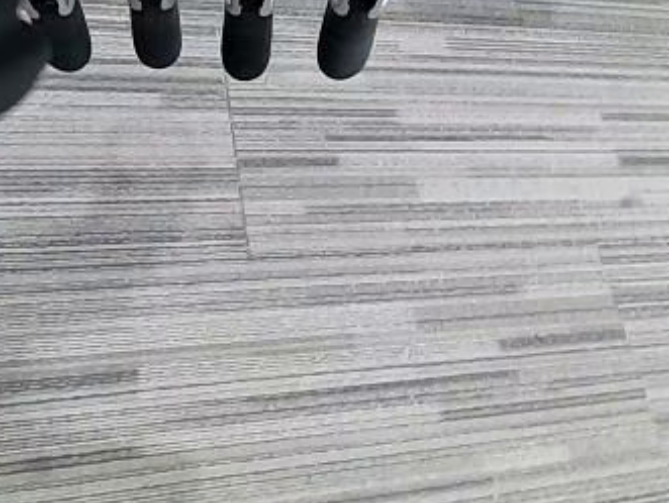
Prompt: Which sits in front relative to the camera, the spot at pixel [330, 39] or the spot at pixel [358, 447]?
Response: the spot at pixel [330, 39]

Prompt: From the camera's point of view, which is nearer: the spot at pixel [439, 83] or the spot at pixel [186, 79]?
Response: the spot at pixel [186, 79]

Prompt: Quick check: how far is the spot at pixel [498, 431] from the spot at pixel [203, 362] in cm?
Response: about 33.1 cm

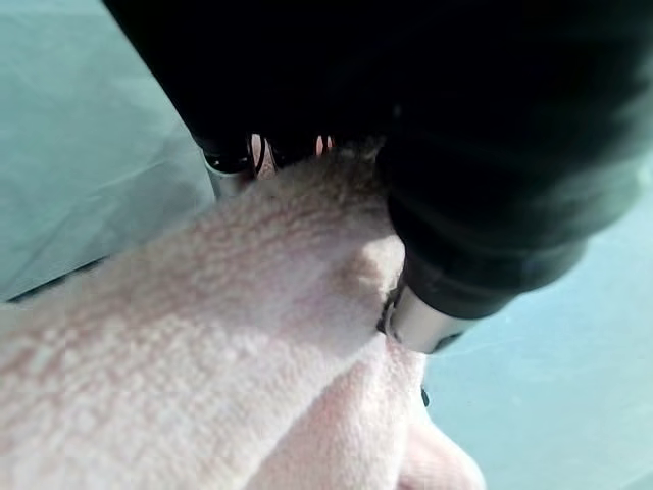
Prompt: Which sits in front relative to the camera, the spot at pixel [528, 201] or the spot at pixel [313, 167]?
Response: the spot at pixel [528, 201]

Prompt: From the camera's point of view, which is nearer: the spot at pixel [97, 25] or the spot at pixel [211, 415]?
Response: the spot at pixel [211, 415]

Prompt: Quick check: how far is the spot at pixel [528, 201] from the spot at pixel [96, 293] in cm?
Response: about 10.9 cm

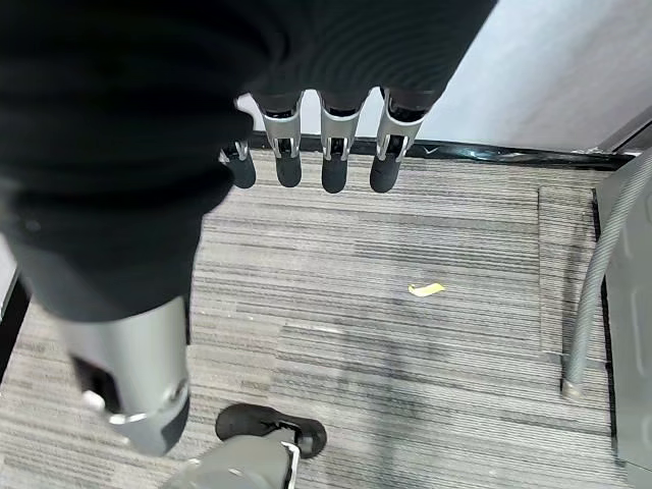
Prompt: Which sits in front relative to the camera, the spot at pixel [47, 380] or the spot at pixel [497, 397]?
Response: the spot at pixel [497, 397]

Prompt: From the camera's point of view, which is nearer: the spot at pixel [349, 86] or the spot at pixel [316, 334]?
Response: the spot at pixel [349, 86]

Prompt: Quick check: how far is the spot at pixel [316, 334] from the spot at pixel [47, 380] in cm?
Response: about 54.6 cm

